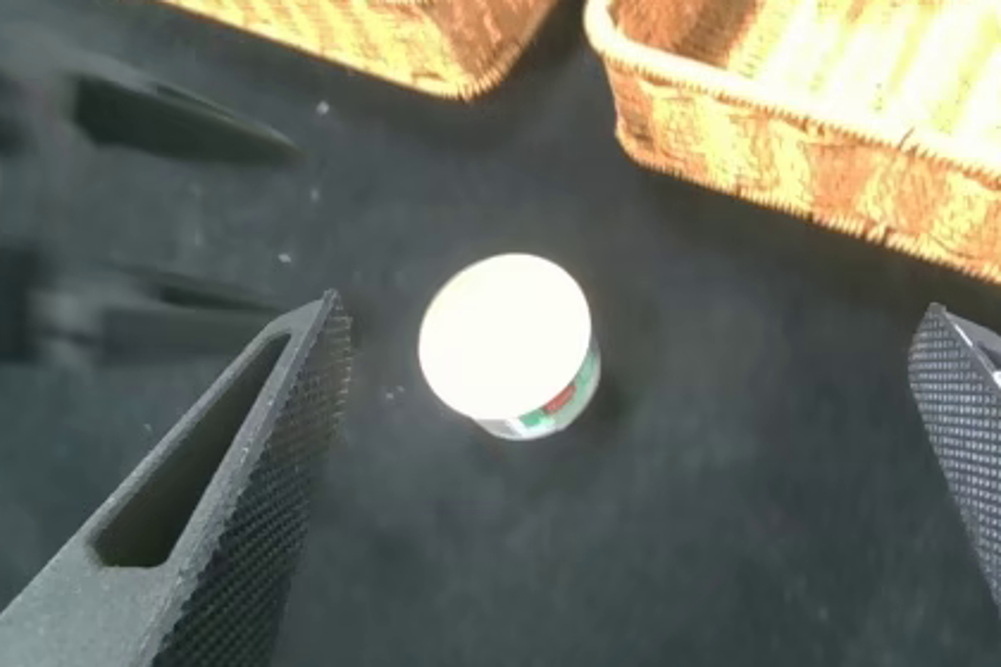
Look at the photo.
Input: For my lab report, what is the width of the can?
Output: Roughly 6.9 cm.
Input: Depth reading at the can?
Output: Roughly 29.3 cm.
